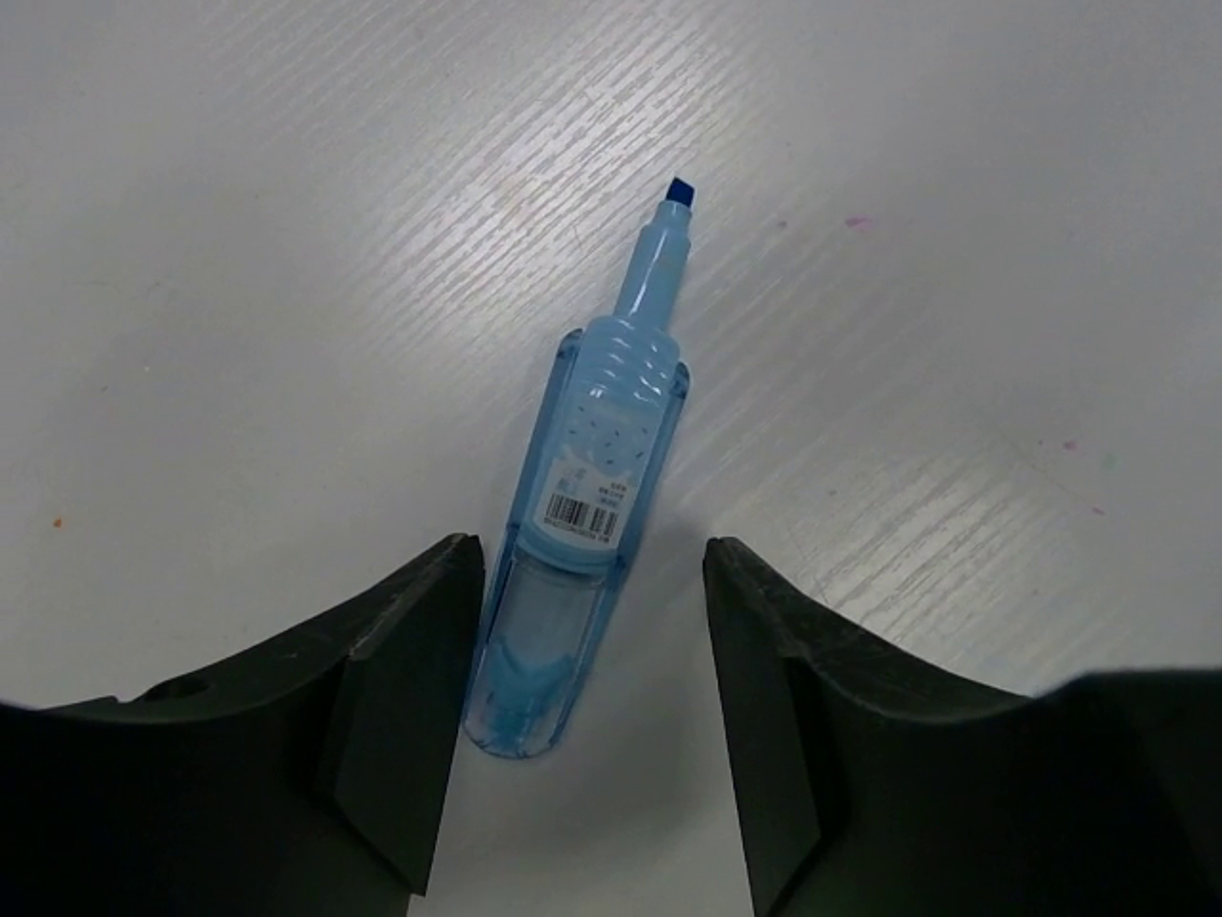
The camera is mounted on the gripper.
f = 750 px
Would the blue pen go between two walls 5 cm apart?
A: No
B: Yes
B: Yes
How long is the blue pen?
A: 22 cm
B: 12 cm
C: 39 cm
B: 12 cm
Let me know the depth of the blue pen.
A: 25 cm
B: 14 cm
B: 14 cm
